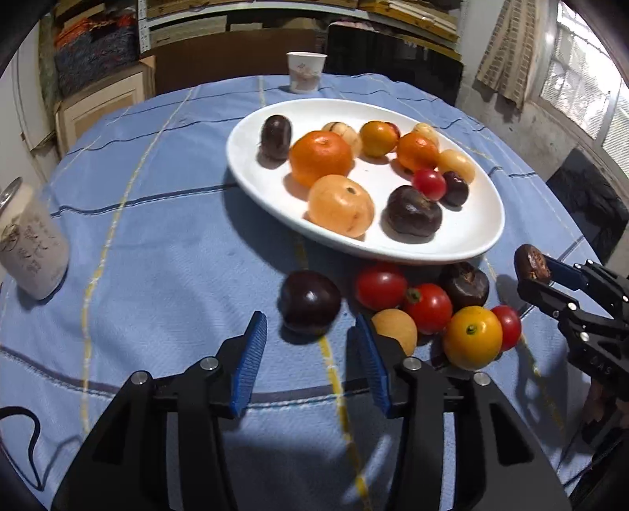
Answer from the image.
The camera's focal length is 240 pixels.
Jaw opening for the dark plum? Use millimetres. Answer in JSON. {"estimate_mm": 30}
How much distance separates the camera from the tan fruit? Use millimetres. Answer in JSON. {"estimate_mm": 101}
how far away is the paper cup from the camera in this shot
Use millimetres. Answer in JSON. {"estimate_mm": 343}
Estimate how far the yellow tomato seen at (474, 338) lies from the white plate seen at (472, 252) in the physical scene. Use millimetres. Answer in JSON. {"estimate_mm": 52}
